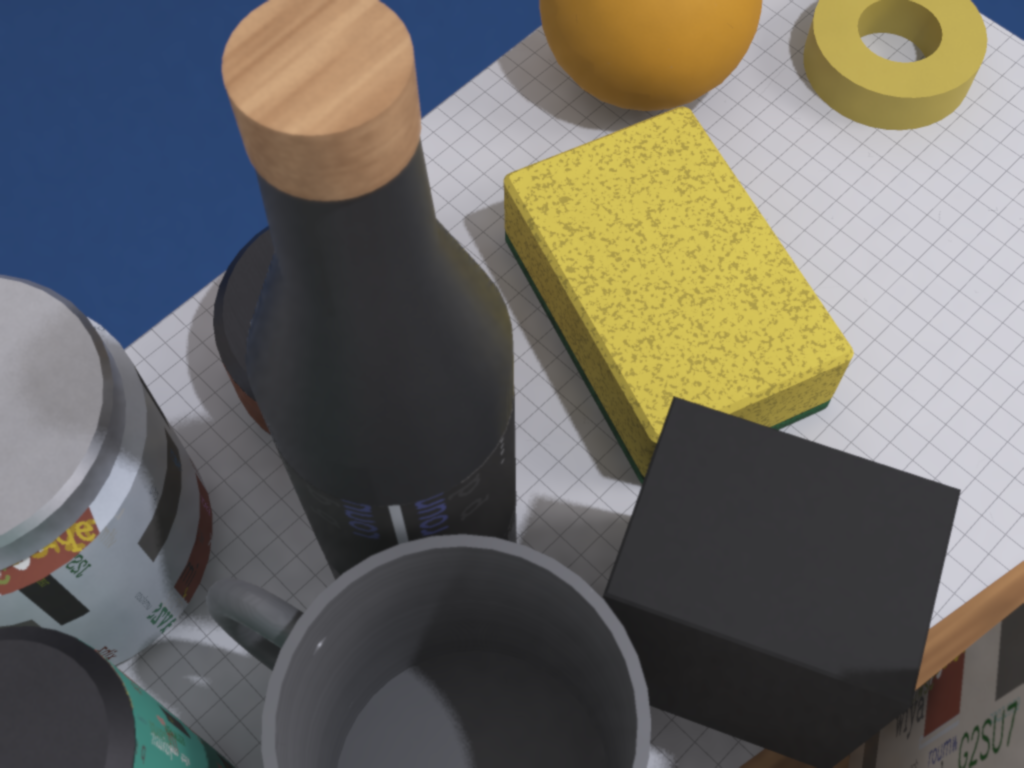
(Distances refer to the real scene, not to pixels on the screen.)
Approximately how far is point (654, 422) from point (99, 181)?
3.700ft

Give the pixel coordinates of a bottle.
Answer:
(367, 292)

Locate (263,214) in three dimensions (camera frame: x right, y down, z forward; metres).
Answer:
(-0.269, -0.184, 1.340)

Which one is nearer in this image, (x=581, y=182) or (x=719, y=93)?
(x=581, y=182)

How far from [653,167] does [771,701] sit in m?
0.18

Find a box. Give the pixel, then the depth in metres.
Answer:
[779,583], 0.299 metres

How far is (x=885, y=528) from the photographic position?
30.5cm

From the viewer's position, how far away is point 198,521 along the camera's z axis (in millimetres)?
379

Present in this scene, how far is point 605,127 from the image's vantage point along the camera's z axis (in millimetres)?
476

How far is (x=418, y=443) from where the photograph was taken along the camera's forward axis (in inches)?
10.28

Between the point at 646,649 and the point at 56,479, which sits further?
the point at 646,649

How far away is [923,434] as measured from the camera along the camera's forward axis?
0.42m

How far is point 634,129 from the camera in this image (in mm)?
428

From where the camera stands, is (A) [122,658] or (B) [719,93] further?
(B) [719,93]

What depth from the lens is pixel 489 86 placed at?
48.6 centimetres

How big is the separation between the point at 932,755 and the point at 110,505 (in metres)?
0.21

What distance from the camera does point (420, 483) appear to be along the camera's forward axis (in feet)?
0.90

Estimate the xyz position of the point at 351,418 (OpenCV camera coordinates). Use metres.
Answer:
(-0.033, 0.007, 0.254)

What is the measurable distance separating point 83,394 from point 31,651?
0.08 m
